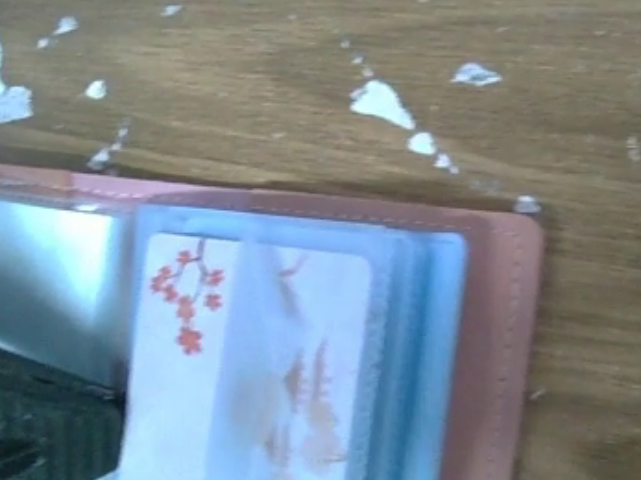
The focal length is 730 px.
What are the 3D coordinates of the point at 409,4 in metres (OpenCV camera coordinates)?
(0.017, -0.046, 0.143)

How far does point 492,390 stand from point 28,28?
135 millimetres

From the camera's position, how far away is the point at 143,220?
148mm

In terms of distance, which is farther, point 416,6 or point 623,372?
point 416,6

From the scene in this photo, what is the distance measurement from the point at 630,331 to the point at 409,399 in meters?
0.041

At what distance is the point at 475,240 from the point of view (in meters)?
0.133

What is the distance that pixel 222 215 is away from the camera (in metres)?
0.138

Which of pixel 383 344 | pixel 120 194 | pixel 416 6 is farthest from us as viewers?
pixel 120 194

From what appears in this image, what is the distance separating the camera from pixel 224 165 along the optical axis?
0.156 meters

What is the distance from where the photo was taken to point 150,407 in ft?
0.467

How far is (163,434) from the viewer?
0.460 feet

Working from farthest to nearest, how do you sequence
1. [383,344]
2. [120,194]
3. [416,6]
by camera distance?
[120,194] > [416,6] > [383,344]

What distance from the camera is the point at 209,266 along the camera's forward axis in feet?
0.449

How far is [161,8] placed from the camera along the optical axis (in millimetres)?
165

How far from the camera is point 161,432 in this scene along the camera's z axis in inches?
5.54

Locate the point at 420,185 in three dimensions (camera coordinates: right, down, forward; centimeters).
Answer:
(1.9, -1.0, 13.9)

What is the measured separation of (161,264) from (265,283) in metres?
0.024

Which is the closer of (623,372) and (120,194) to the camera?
(623,372)

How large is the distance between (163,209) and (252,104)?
0.029m

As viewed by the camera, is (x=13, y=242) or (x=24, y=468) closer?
(x=24, y=468)

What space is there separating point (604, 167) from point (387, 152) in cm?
4.1

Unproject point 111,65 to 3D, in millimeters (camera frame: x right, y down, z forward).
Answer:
(-46, -39, 169)

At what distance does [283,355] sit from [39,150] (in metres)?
0.085
